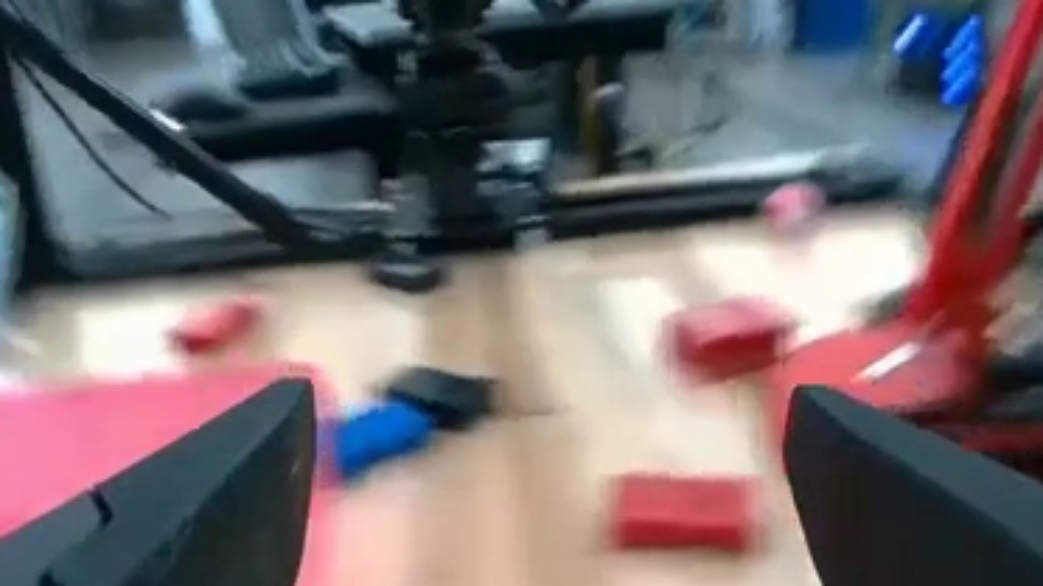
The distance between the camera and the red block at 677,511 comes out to 376 mm.
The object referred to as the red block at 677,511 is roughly 59 mm long.
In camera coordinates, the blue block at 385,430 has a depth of 466 mm.
